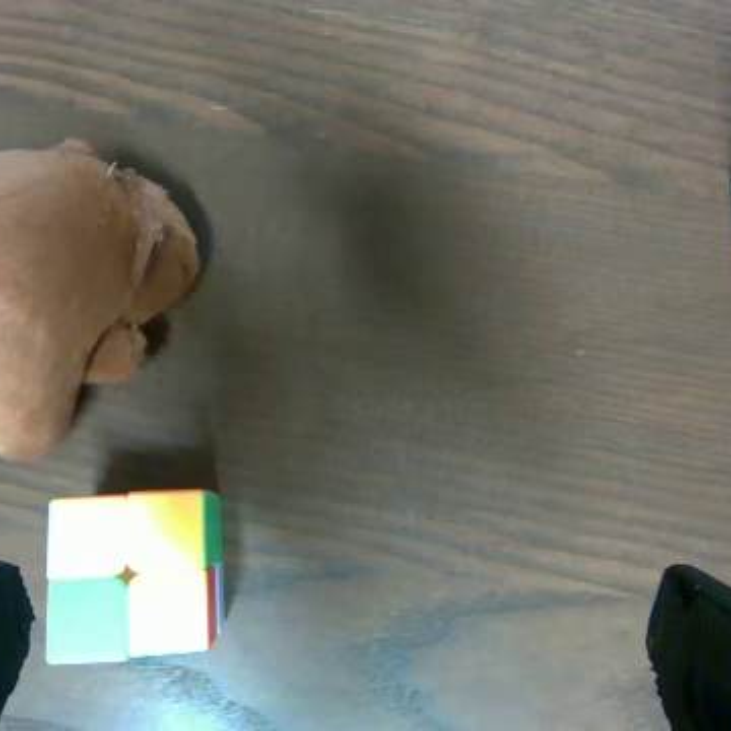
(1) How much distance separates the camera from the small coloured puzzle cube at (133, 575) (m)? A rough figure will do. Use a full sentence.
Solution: Seen from the camera, the small coloured puzzle cube at (133, 575) lies at a depth of 0.21 m.
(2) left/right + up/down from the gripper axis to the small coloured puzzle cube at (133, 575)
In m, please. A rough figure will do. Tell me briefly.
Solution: The gripper should go 0.06 m left and 0.08 m down.
